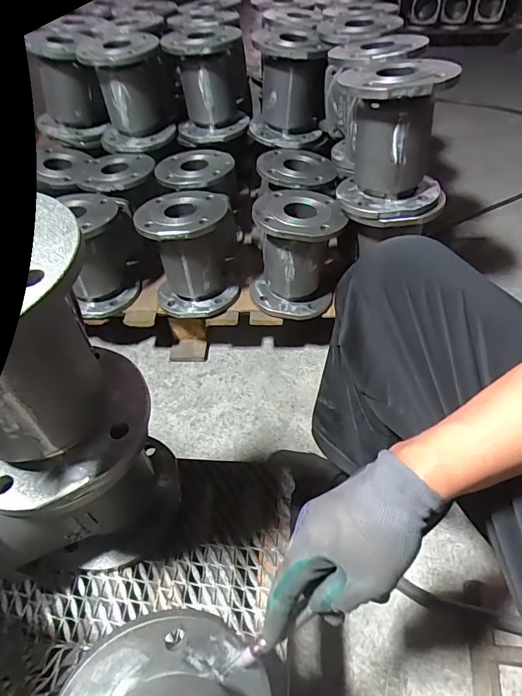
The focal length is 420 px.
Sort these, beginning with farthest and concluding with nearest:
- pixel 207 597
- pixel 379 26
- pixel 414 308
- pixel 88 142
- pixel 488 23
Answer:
1. pixel 488 23
2. pixel 88 142
3. pixel 379 26
4. pixel 207 597
5. pixel 414 308

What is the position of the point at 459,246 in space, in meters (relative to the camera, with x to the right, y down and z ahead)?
(0.597, -0.305, 1.276)

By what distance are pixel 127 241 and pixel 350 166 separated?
50.9 centimetres

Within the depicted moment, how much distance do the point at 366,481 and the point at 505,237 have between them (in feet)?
4.063

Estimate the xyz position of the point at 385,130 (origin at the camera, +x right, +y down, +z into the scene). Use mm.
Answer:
(192, -334, 652)

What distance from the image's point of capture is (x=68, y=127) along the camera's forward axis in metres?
1.048

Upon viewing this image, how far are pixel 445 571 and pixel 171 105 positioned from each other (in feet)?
3.805

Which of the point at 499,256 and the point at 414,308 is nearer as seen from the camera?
the point at 414,308

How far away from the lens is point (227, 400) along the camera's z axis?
3.043 feet

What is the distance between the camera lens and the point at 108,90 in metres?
0.936

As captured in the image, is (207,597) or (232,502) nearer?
(207,597)

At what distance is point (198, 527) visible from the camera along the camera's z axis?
0.554 m

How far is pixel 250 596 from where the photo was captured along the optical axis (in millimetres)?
493

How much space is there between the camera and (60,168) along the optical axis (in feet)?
3.305

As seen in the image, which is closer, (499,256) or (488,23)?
(499,256)

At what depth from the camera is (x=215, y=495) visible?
0.581 metres

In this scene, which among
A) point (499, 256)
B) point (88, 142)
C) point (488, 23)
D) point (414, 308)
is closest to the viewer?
point (414, 308)

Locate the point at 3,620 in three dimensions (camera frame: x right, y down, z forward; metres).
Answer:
(-0.296, 0.312, 0.486)

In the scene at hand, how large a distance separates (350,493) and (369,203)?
1.856ft

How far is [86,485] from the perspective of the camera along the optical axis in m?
0.366

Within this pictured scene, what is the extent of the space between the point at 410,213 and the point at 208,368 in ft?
1.763

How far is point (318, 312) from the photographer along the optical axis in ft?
2.945

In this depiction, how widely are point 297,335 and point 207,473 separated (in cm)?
48.9
